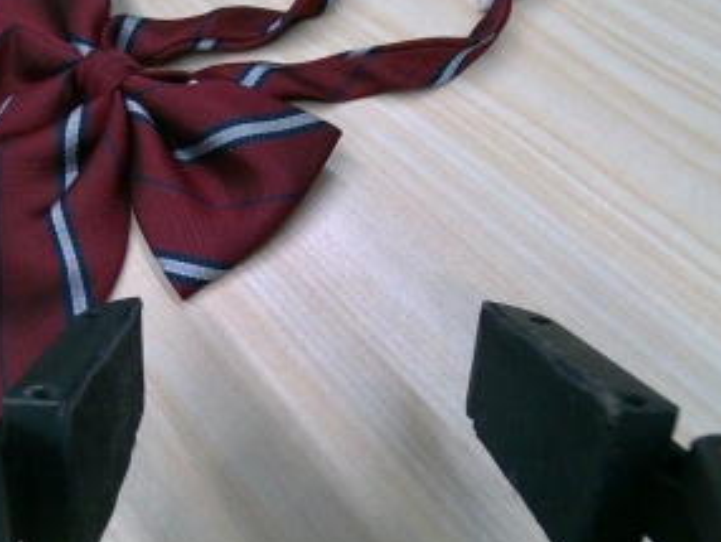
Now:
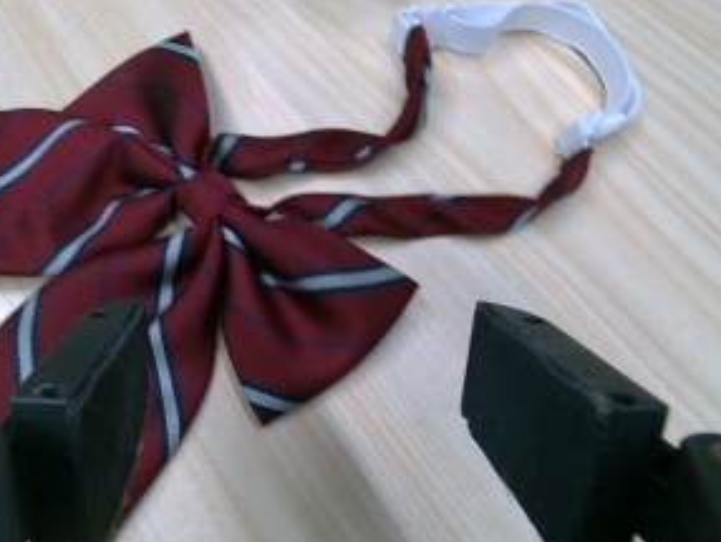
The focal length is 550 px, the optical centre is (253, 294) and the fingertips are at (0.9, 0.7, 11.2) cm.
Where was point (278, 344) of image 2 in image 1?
[195, 210]
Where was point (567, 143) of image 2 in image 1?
out of view
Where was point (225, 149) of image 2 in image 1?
[127, 32]
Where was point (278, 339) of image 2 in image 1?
[195, 204]
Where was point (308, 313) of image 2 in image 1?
[227, 180]
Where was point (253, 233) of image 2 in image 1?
[158, 97]
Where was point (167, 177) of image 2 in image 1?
[64, 59]
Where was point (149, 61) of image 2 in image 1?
out of view
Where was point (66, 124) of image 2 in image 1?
out of view
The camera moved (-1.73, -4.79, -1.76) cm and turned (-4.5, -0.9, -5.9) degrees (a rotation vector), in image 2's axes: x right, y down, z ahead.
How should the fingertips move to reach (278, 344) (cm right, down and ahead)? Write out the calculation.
In image 1: (195, 210)
Lens distortion: small
Without the rotation = (195, 210) rotated by (4.5, 0.9, 5.9) degrees = (214, 160)
Disparity in y = 160 - 344 = -184 px
Pixels from centre = 160 - 294 = -134 px
Depth = (focal length * move down - pixels from centre * move ahead) / disparity = (550 * (-4.79) - (-134) * (-1.76)) / (-184) = (-2634.5 - 235.84) / (-184) = -2870.34 / (-184) = 15.6 cm
Right of the camera = (x - centre x) * depth / focal length = (278 - 253) * 15.6 / 550 = 0.7 cm
Down from the camera = (y - centre y) * depth / focal length = (344 - 294) * 15.6 / 550 = 1.4 cm
Offset = (right, down, depth) - fingertips = (0.7, 1.4, 15.6) - (0.9, 0.7, 11.2) = (-0.2, 0.7, 4.4) cm
Between the fingers? no
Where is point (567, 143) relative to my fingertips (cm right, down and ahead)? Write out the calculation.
In image 1: out of view, so can't triangulate
Estimated depth ≈ 17.8 cm
Right of the camera = (x - centre x) * depth / focal length = (567 - 253) * 17.8 / 550 = 10.2 cm
Down from the camera = (y - centre y) * depth / focal length = (143 - 294) * 17.8 / 550 = -4.9 cm
Offset = (right, down, depth) - fingertips = (10.2, -4.9, 17.8) - (0.9, 0.7, 11.2) = (9.3, -5.6, 6.6) cm
Between the fingers? no
